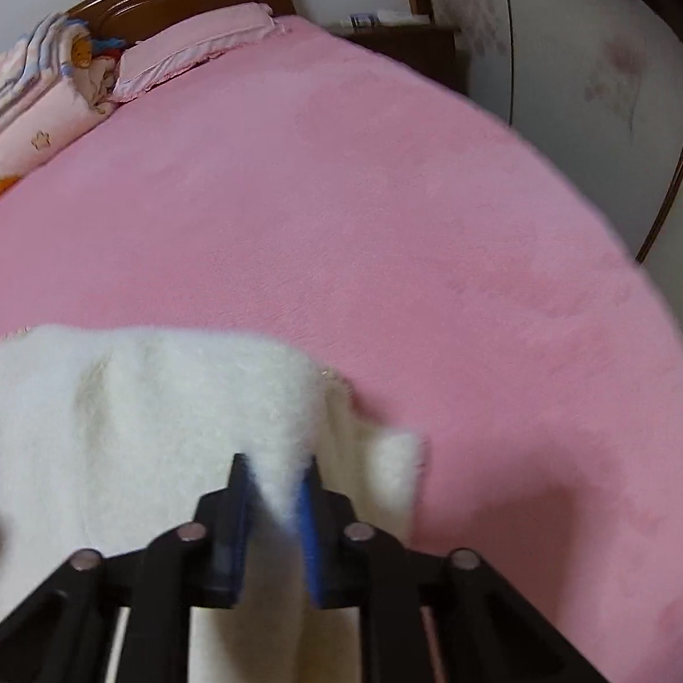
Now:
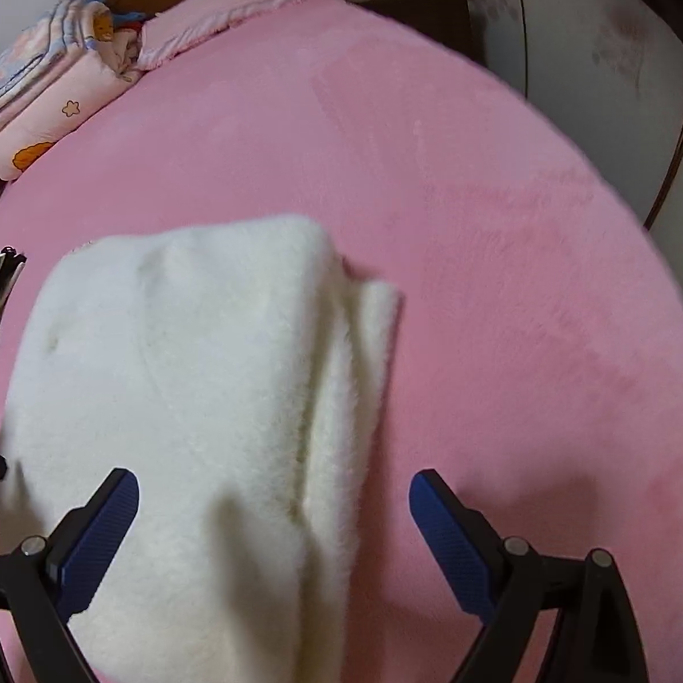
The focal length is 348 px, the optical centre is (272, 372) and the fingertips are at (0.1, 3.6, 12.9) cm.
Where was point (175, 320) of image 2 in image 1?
[124, 492]
